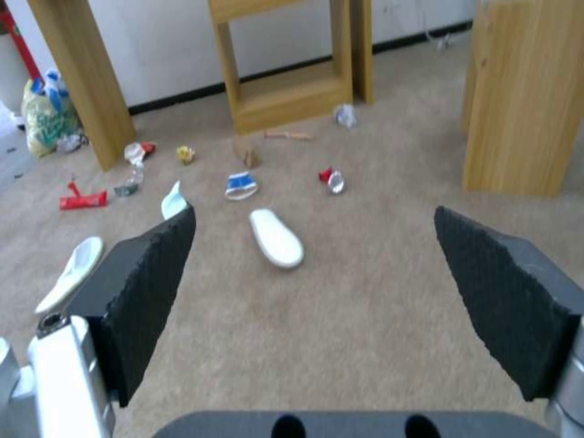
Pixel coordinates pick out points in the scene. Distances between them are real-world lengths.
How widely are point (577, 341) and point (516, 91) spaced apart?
33.78 inches

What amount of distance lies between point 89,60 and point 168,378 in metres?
1.345

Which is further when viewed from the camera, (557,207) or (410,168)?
(410,168)

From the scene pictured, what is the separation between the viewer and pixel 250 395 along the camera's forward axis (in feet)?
1.967

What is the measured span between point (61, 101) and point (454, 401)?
2197 millimetres

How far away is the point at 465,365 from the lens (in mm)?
570

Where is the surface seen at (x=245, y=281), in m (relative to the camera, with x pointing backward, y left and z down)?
(-0.812, 0.130, 0.130)

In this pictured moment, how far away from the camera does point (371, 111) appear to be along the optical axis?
1.371 metres

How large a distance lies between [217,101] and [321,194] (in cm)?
115.3

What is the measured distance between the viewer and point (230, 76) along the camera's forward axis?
137.7 centimetres

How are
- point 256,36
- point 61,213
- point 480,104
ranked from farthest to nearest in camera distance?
point 256,36 → point 61,213 → point 480,104

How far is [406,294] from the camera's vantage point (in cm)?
69.5

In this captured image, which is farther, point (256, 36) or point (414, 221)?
point (256, 36)

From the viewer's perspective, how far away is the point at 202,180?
1.223 metres

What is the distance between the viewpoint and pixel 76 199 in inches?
48.71

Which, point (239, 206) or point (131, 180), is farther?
point (131, 180)

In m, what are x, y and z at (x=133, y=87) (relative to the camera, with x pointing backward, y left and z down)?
(-1.928, 1.051, -0.649)

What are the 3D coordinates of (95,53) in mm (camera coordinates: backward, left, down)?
(-1479, 1003, -631)

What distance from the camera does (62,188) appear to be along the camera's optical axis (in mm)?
1411

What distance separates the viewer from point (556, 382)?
0.240 feet

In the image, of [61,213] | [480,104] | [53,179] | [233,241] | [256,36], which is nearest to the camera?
[480,104]

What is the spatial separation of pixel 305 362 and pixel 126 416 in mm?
390
